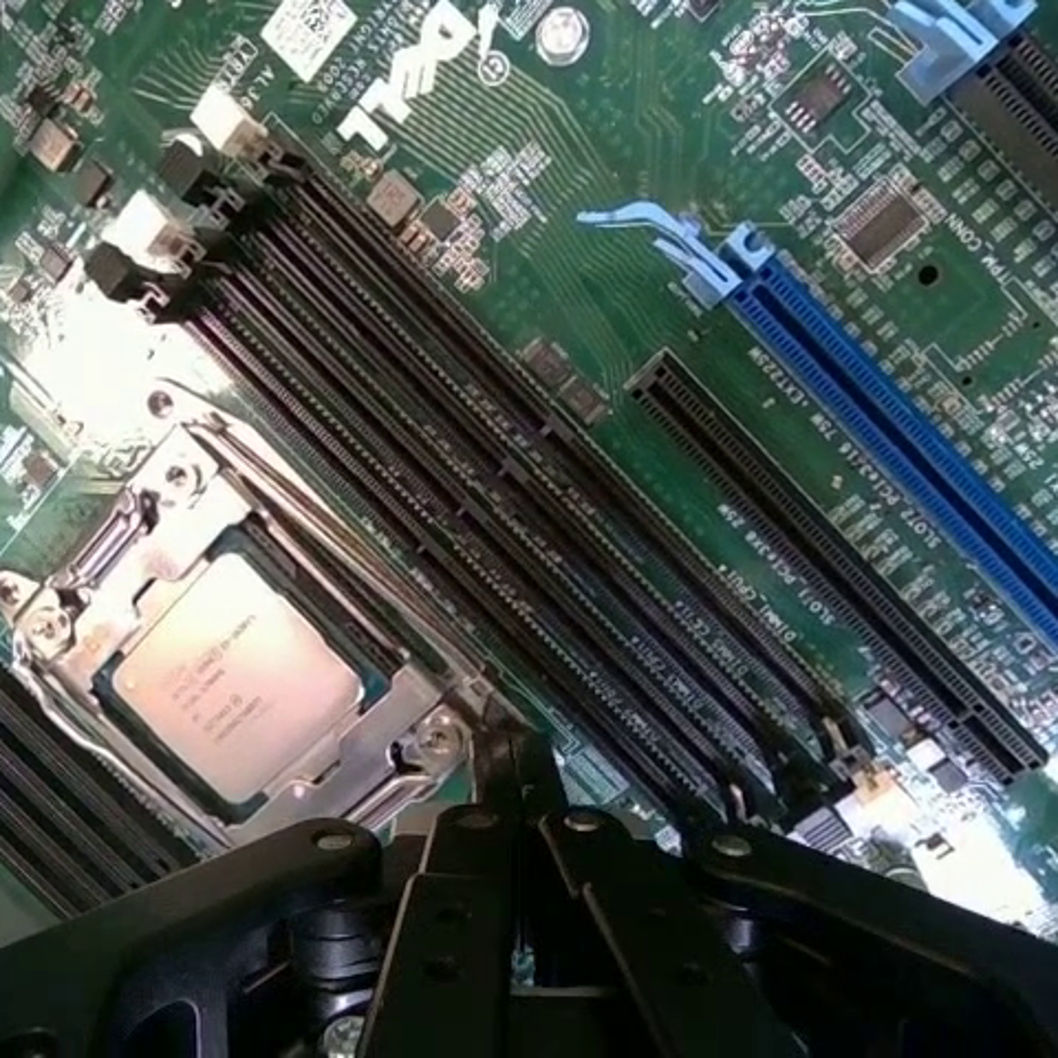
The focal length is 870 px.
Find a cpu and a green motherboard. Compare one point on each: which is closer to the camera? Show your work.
Cpu: at (234, 673), depth: about 16.8 cm
Green motherboard: at (459, 133), depth: about 14.0 cm
Compare the depths: 14.0 < 16.8
Closer: green motherboard
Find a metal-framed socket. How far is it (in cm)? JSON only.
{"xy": [117, 563], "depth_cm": 16.9}
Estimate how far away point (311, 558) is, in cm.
16.2
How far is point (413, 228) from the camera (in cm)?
14.5
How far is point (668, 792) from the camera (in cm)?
15.9
